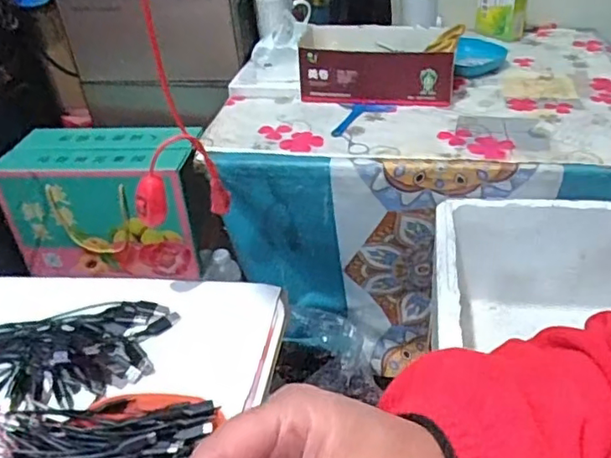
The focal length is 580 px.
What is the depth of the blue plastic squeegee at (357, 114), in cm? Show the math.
Edge pixels: (331, 136), (394, 106)
Real size ≈ 11.2 cm
Size in the image = √((394 − 331)² + (136 − 106)²) = 70 px
Distance from the camera = focal length × real size / size in the image = 580 × 11.2 / 70 = 92.8 cm
